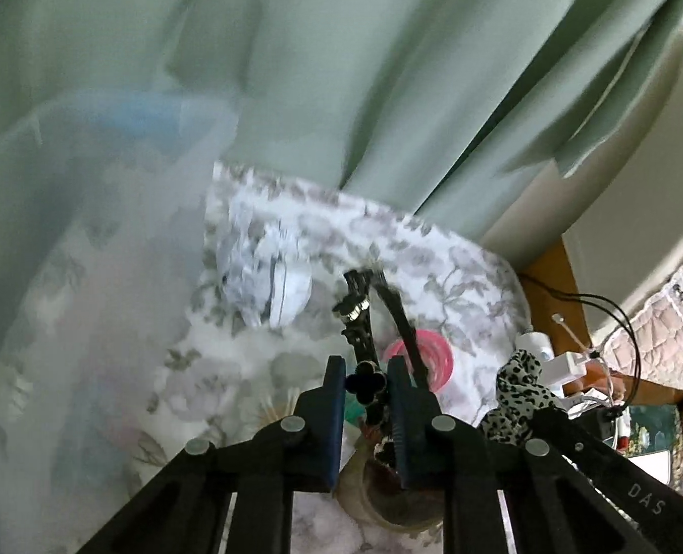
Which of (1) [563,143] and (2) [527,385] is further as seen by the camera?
(1) [563,143]

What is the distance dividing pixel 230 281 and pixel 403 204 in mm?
266

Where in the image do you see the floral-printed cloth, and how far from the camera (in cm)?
[455,272], 40.0 cm

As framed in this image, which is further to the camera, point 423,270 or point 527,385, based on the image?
point 423,270

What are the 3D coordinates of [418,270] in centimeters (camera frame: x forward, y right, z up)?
(37.6, 9.5, 0.8)

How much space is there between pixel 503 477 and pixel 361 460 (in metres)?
0.140

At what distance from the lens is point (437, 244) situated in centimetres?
42.5

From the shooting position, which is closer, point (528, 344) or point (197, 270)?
point (197, 270)

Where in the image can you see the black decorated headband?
(364, 327)

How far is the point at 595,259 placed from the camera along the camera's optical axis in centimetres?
30.0

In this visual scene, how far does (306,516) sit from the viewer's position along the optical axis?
0.179m

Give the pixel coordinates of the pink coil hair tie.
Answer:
(432, 355)

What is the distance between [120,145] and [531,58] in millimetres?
379

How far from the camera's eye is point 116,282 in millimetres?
95

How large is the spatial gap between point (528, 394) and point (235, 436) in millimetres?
209

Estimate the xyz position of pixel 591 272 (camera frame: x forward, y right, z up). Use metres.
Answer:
(0.302, 0.319, 0.007)

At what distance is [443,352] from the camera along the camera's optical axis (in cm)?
27.4

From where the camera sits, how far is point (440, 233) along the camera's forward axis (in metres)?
0.438

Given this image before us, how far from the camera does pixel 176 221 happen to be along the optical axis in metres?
0.150

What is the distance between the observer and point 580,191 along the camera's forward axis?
1.049 feet
